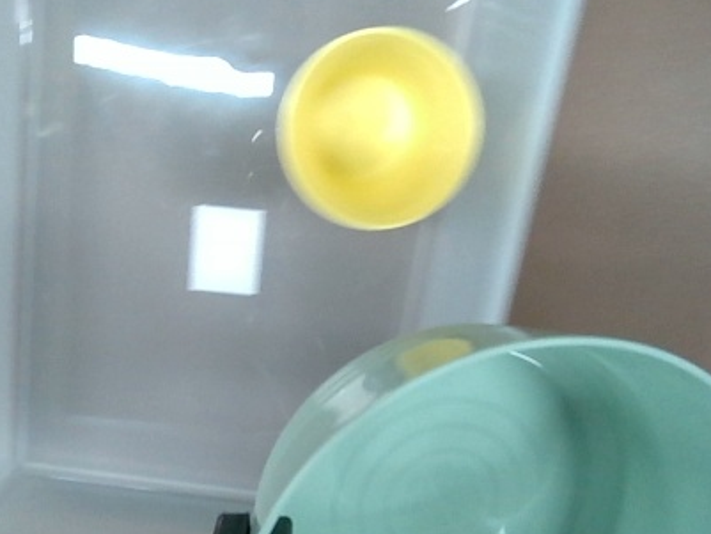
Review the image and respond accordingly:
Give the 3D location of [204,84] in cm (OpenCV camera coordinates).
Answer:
(-7.6, -9.1, 34.7)

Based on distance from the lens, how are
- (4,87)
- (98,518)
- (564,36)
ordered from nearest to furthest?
(564,36), (4,87), (98,518)

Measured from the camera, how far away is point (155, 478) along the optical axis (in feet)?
1.269

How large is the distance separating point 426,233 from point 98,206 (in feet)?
0.571

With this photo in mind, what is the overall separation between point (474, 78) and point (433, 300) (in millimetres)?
116

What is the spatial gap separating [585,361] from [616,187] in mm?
225

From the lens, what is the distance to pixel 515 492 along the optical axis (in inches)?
7.74

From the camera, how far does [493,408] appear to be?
19.0cm

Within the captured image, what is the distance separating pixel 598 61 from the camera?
1.192 feet

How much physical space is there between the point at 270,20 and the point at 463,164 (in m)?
0.132

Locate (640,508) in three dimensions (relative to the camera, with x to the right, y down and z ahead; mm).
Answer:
(74, 63, 179)

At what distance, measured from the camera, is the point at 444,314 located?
36.0 centimetres

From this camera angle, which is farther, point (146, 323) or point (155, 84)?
point (146, 323)

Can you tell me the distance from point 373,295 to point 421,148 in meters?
0.085

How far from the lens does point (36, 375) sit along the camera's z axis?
36.8 centimetres

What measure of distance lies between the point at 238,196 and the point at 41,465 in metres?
0.196

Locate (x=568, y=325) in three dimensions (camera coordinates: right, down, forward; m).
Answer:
(0.117, 0.033, 0.391)

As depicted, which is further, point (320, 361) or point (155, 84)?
point (320, 361)

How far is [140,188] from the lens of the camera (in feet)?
1.162

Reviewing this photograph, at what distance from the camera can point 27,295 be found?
36.0 cm

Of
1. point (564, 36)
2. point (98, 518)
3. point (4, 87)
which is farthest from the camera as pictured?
point (98, 518)

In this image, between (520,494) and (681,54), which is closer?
(520,494)

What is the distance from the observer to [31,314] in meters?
0.362
